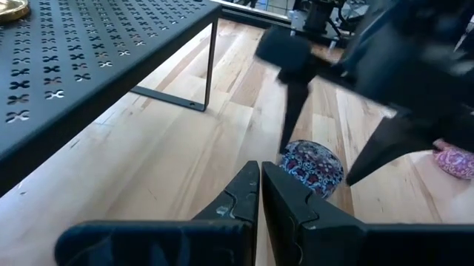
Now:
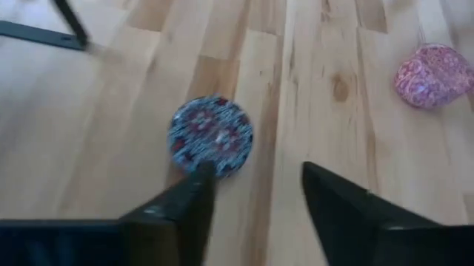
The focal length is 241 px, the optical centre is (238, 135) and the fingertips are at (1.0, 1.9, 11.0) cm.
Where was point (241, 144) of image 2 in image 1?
[336, 170]
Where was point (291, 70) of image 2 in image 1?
[350, 141]
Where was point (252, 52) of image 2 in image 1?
[320, 127]
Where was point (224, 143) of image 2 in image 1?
[324, 167]
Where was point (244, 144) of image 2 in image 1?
[338, 171]
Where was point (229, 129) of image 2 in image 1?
[326, 160]
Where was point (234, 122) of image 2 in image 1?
[328, 156]
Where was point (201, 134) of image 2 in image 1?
[307, 159]
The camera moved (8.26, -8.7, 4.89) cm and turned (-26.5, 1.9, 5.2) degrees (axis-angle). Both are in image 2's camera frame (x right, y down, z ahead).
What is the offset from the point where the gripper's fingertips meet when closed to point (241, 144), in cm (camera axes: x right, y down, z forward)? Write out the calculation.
In image 1: (336, 170)
Lens distortion: small
With the camera's turn undone = (336, 170) rotated by (26.5, -1.9, -5.2) degrees = (329, 47)
Shift in y = 47 - 144 = -97 px
Pixels from centre = 47 - 135 = -88 px
Depth = (focal length * move down - pixels from centre * move ahead) / shift = (241 * (-8.7) - (-88) * 4.89) / (-97) = (-2096.7 - (-430.32)) / (-97) = -1666.38 / (-97) = 17.2 cm
Right of the camera = (x - centre x) * depth / focal length = (241 - 238) * 17.2 / 241 = 0.2 cm
Down from the camera = (y - centre y) * depth / focal length = (144 - 135) * 17.2 / 241 = 0.6 cm
From the fingertips = (right, down, depth) - fingertips = (0.2, 0.6, 17.2) - (1.0, 1.9, 11.0) = (-0.8, -1.3, 6.2) cm
Would closing now pinch that exact spot? no
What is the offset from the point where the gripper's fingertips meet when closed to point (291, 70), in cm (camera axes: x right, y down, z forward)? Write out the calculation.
In image 1: (350, 141)
Lens distortion: small
With the camera's turn undone = (350, 141) rotated by (26.5, -1.9, -5.2) degrees = (347, 12)
Shift in y = 12 - 70 = -58 px
Pixels from centre = 12 - 135 = -123 px
Depth = (focal length * move down - pixels from centre * move ahead) / shift = (241 * (-8.7) - (-123) * 4.89) / (-58) = (-2096.7 - (-601.47)) / (-58) = -1495.23 / (-58) = 25.8 cm
Right of the camera = (x - centre x) * depth / focal length = (291 - 238) * 25.8 / 241 = 5.7 cm
Down from the camera = (y - centre y) * depth / focal length = (70 - 135) * 25.8 / 241 = -7.0 cm
From the fingertips = (right, down, depth) - fingertips = (5.7, -7.0, 25.8) - (1.0, 1.9, 11.0) = (4.7, -8.9, 14.8) cm
Would closing now pinch that exact spot? no
